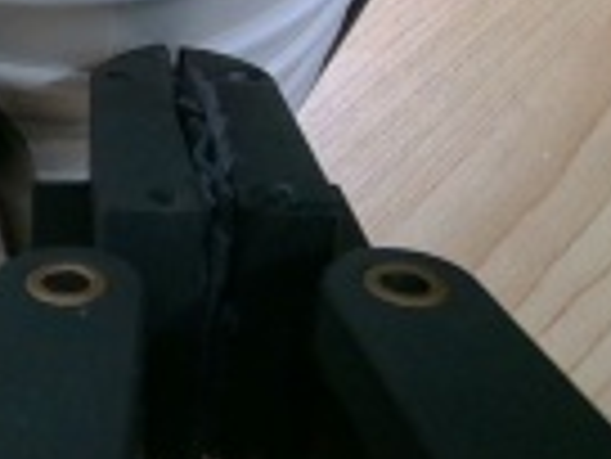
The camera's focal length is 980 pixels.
As for point (186, 254) and point (388, 24), the farther away is point (388, 24).
The image puts point (78, 389) at a depth of 63 millimetres.
The direct distance between point (482, 173) and point (186, 254) works out to 180 millimetres.
Of point (482, 173) and point (312, 249), the one in front from the camera's view is point (312, 249).
